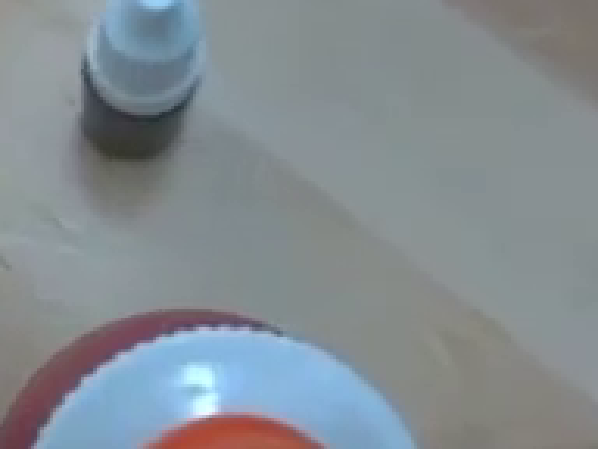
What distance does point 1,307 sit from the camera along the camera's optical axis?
0.552 feet

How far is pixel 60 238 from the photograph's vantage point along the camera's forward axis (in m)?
0.173

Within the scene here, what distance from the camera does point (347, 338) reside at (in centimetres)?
18.2

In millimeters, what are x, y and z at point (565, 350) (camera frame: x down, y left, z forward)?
(22, -45, 190)

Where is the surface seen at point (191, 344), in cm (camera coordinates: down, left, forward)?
(0.9, 0.8, 7.4)

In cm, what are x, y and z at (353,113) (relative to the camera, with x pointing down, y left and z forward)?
(-2.0, -0.9, 19.1)

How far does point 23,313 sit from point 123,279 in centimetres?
1.8

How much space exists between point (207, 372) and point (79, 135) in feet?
0.374

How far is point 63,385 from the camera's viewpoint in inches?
2.91

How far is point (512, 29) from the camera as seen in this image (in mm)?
202

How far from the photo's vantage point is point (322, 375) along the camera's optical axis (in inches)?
2.95

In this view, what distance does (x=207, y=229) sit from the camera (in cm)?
18.0

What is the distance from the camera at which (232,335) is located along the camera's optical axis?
2.96 inches

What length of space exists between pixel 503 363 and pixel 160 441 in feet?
0.416

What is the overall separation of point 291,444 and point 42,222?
0.116 meters

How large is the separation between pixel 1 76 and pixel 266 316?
0.064 metres

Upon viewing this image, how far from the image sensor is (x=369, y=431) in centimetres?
7.4
